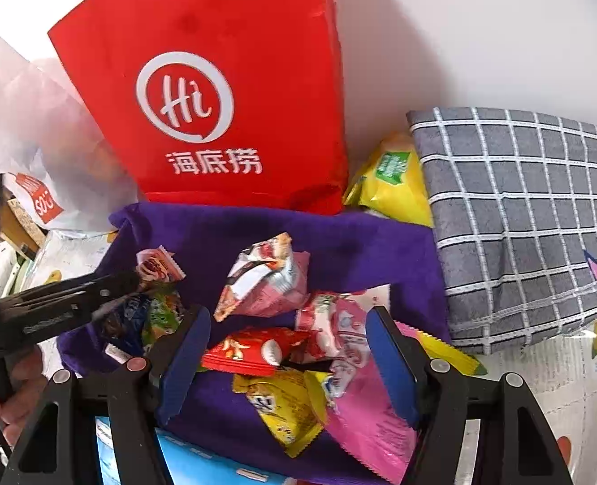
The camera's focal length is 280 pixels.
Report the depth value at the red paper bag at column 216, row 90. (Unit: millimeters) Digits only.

165

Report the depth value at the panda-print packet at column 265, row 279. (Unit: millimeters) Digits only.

185

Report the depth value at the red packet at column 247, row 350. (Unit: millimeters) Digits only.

163

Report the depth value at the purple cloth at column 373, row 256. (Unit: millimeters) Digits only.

234

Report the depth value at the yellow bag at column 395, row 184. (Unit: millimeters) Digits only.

238

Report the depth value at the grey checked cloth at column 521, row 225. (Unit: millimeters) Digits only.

195

